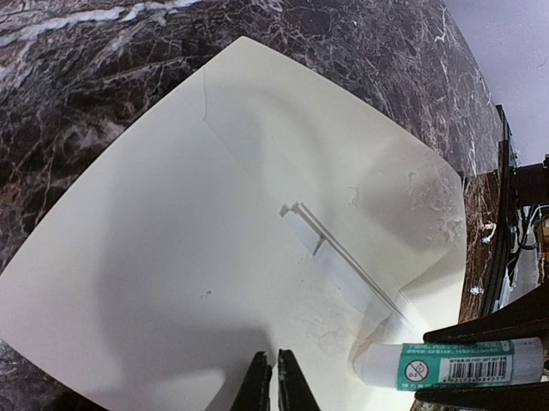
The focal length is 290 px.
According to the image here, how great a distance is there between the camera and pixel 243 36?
0.109 m

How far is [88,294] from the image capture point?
69 mm

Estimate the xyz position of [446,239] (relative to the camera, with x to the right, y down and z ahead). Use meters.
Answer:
(0.088, 0.016, 0.125)

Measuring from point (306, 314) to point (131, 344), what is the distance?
6.5 cm

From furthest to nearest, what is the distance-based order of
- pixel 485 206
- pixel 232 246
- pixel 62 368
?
pixel 485 206, pixel 232 246, pixel 62 368

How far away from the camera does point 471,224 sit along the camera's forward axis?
0.746 feet

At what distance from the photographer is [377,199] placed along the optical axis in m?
0.123

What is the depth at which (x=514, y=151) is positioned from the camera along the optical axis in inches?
16.89

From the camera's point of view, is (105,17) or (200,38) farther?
(200,38)

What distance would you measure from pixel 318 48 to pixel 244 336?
13.6 centimetres

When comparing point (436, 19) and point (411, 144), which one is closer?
point (411, 144)

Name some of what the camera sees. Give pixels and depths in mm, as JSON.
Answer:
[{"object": "thin cream paper envelope", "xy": [214, 257], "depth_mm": 91}]

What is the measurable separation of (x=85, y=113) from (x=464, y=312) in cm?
28.9

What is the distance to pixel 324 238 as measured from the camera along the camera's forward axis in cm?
11.7

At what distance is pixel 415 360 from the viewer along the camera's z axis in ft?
0.330

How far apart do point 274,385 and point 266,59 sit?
0.129 metres

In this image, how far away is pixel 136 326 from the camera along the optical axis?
7.5 cm

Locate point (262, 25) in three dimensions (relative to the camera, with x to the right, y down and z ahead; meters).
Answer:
(-0.002, -0.082, 0.116)
